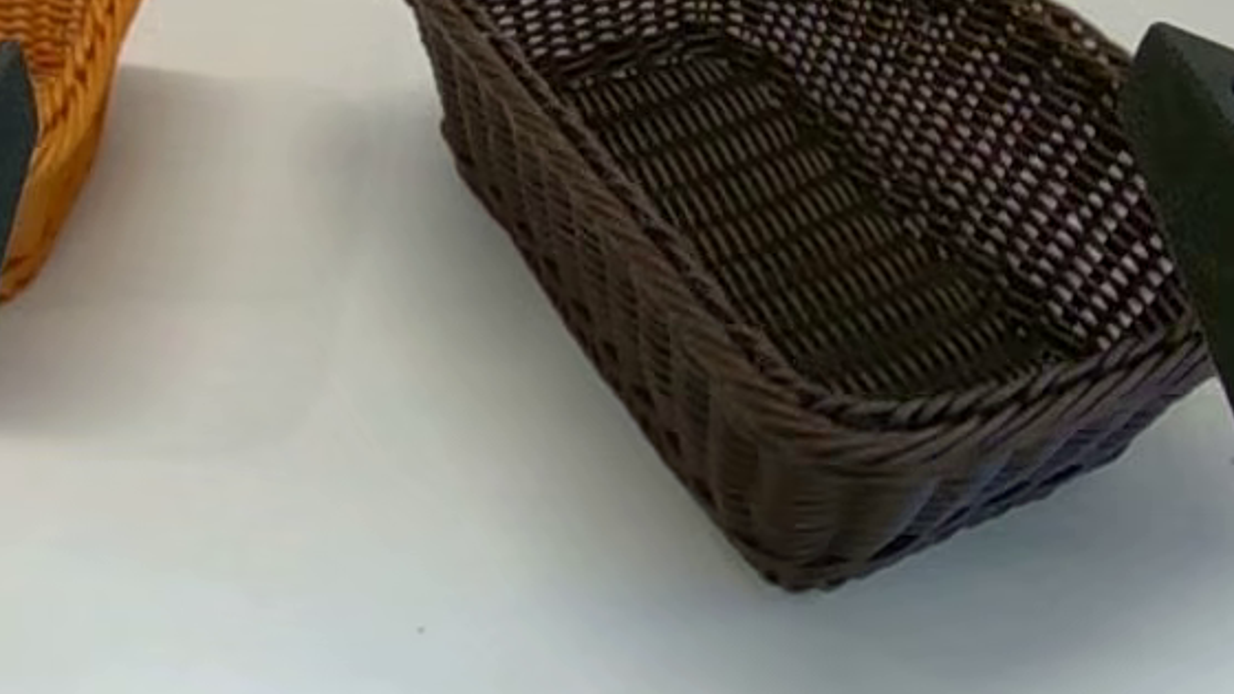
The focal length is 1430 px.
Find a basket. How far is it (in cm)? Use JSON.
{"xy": [789, 148], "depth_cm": 53.0}
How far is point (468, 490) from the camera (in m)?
0.421
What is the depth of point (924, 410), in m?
0.342
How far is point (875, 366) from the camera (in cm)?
44.9
